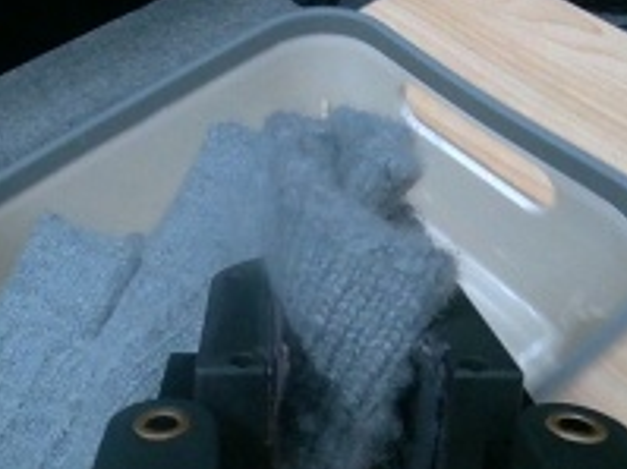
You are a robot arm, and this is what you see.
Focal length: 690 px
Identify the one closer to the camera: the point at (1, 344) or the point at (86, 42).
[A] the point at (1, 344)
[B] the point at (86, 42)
A
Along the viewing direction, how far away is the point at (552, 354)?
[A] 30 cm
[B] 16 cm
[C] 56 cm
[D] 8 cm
A
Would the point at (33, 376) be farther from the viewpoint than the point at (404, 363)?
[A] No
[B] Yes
B
